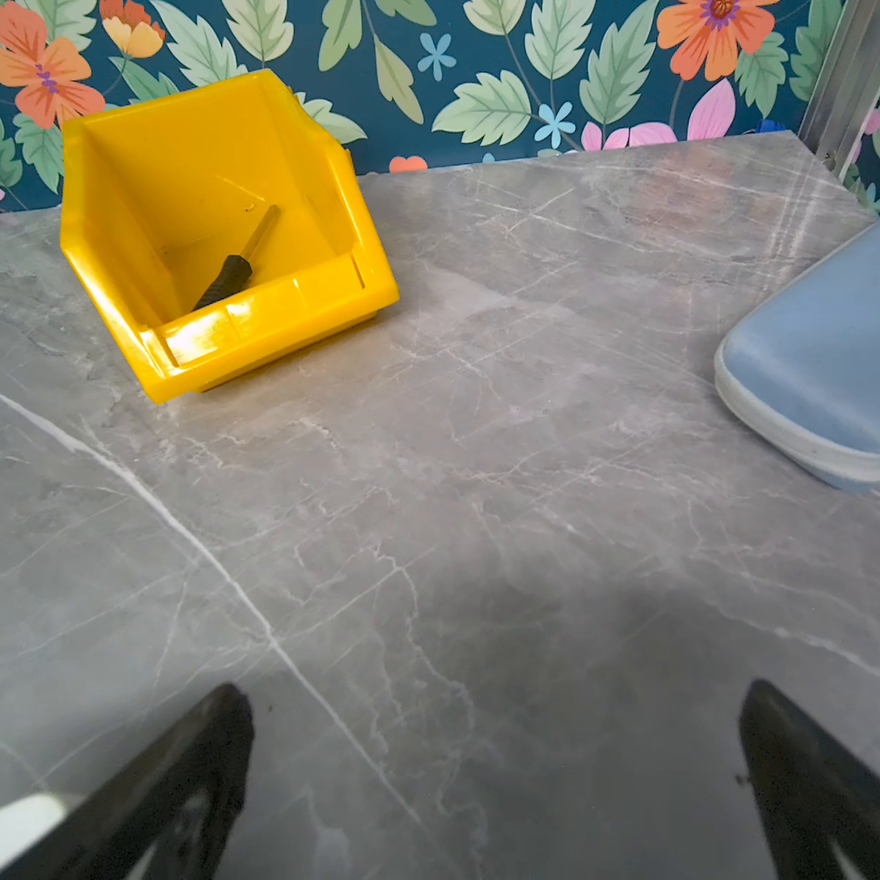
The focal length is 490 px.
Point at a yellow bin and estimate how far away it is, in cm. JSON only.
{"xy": [180, 166], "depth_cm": 30.2}
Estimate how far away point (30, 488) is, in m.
0.224
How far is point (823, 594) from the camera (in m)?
0.168
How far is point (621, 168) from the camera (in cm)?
35.5
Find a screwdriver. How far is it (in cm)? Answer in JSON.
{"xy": [234, 276], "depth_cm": 28.5}
